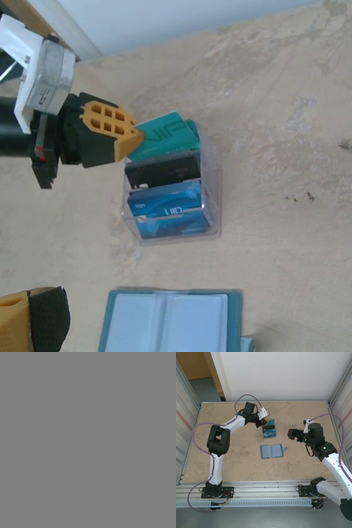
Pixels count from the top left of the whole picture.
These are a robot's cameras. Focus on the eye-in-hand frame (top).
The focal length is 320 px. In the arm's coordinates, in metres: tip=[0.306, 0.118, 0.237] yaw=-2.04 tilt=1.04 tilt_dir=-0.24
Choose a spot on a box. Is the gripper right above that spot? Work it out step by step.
Box: pixel (172, 199)
Where the gripper would land: (311, 349)
Offset right in the picture ≈ -0.125 m
Offset up in the picture ≈ 0.147 m
Picture right, in the arm's axes = (cos(yaw), sin(yaw)) = (cos(-2.04), sin(-2.04)) = (-0.452, -0.892)
Picture up, in the arm's axes = (-sin(yaw), cos(yaw)) = (0.892, -0.452)
Move = offset right × picture right + offset up × picture up = -0.125 × (-0.452, -0.892) + 0.147 × (0.892, -0.452) = (0.188, 0.045) m
Target = tip + move = (0.306, 0.118) + (0.188, 0.045) = (0.494, 0.163) m
Distance to move = √(0.188² + 0.045²) = 0.193 m
Lined up (within 0.02 m)? 0.193 ≥ 0.02, so no
